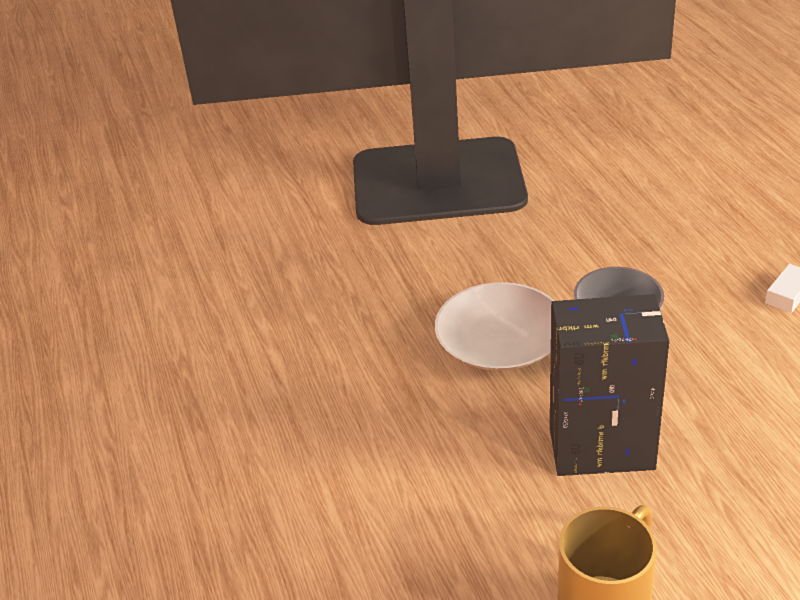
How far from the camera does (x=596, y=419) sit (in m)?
1.037

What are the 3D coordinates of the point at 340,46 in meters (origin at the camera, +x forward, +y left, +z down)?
(1.354, 0.071, -0.303)

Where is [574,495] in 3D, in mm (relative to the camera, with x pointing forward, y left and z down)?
(1067, -164, 184)

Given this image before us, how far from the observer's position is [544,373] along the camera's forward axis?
1.197 m

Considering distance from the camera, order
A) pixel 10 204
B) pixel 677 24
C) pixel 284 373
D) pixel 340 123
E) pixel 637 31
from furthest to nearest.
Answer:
pixel 677 24
pixel 340 123
pixel 10 204
pixel 637 31
pixel 284 373

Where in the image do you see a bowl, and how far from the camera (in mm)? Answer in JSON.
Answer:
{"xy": [496, 326], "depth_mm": 1254}

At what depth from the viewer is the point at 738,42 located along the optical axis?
1722 millimetres

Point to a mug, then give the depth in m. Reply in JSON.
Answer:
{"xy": [607, 555], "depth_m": 0.970}

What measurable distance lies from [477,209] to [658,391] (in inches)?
18.44

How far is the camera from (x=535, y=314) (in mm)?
1254

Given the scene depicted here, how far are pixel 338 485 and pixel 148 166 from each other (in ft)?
2.183

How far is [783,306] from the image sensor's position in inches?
48.90

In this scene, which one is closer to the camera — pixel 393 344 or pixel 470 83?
pixel 393 344

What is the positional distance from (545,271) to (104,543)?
1.913ft

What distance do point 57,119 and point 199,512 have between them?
0.835 meters

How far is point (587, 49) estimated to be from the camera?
1377 mm

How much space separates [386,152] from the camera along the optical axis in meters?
1.537

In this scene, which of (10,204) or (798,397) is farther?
(10,204)

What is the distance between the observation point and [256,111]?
1.669 m
